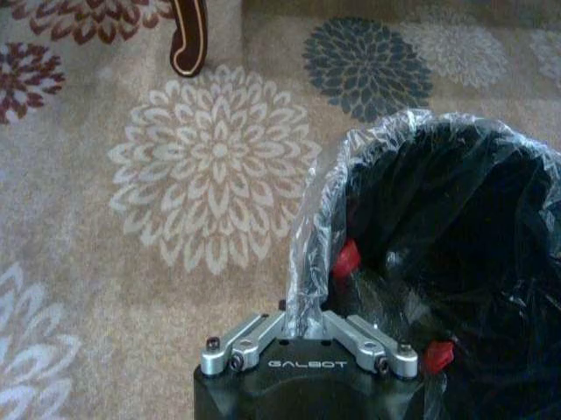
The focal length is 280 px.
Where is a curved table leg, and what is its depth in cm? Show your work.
Location: (188, 54)
Endpoints: (173, 38), (207, 38)
Apparent size = 207 - 173 = 34 px
Physical size ≈ 8.1 cm
Depth = focal length * physical size / apparent size = 280 * 8.1 / 34 = 66.7 cm
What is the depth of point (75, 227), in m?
0.512
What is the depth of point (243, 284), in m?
0.502
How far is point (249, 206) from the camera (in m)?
0.570
